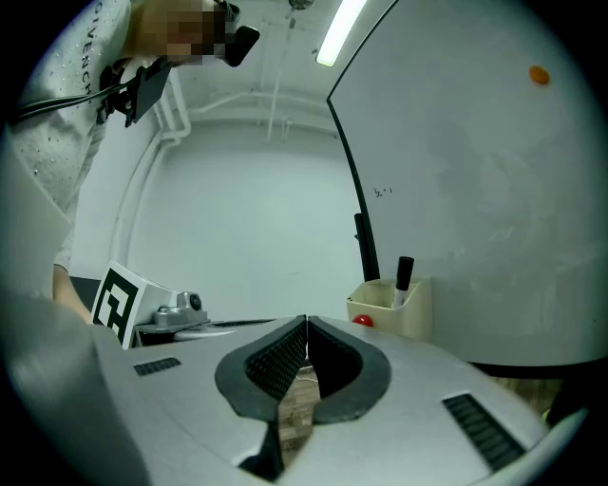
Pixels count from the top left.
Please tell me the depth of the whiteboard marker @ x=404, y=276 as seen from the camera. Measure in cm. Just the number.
14.8
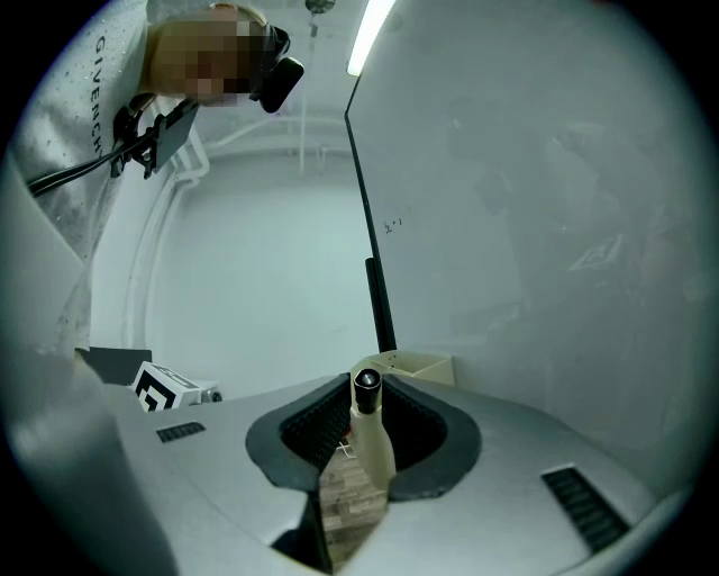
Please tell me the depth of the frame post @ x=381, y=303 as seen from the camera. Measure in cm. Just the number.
29.3
